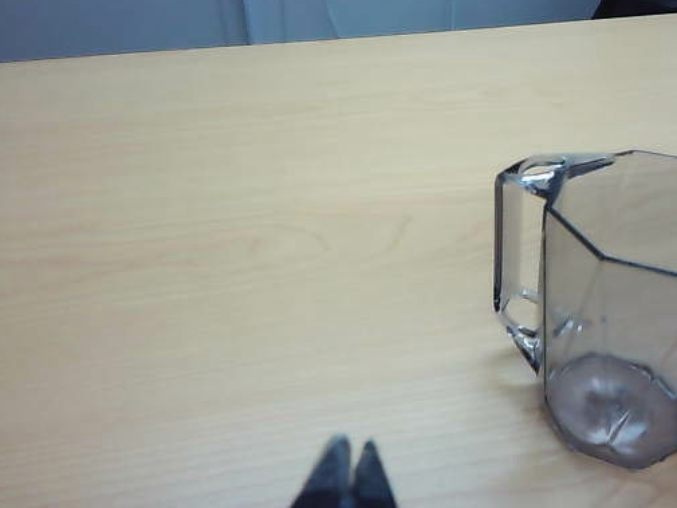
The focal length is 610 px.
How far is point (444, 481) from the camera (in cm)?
23.7
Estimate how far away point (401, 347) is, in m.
0.296
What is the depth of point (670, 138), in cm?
47.6
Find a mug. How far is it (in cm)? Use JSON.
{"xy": [626, 304], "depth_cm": 19.0}
